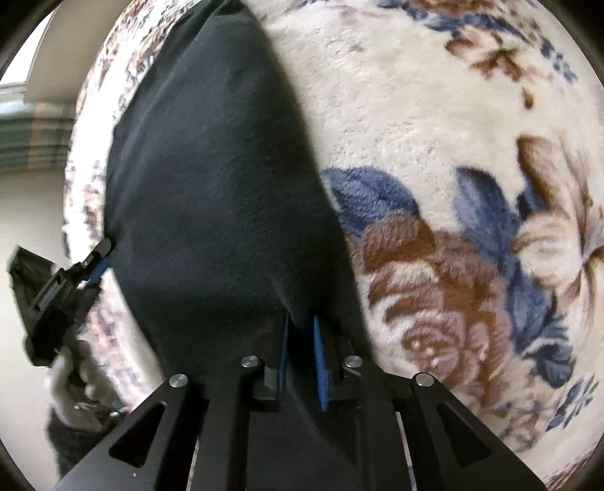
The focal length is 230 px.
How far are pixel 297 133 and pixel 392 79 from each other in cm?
7.5

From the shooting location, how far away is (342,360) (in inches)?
3.12

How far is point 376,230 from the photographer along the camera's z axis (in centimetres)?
13.0

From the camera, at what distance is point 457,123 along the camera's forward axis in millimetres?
99

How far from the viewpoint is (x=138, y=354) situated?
28.5cm

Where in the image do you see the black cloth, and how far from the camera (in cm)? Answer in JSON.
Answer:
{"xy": [211, 181], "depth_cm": 15.2}

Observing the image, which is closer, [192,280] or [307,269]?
[307,269]

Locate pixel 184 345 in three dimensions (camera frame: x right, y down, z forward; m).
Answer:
(-0.119, 0.092, 0.203)

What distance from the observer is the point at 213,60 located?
0.465 ft

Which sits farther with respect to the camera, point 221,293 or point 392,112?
point 221,293

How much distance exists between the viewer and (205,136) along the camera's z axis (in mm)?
151

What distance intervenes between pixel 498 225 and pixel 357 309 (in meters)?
0.10

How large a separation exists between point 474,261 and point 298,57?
18.8 centimetres

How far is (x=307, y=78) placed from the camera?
136 mm

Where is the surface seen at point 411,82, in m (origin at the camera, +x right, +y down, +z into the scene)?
(0.069, -0.108, 0.107)

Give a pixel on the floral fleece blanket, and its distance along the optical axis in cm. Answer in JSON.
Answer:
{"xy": [433, 132], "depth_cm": 10.7}

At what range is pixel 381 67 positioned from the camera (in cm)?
11.3

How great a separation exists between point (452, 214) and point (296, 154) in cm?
9.9
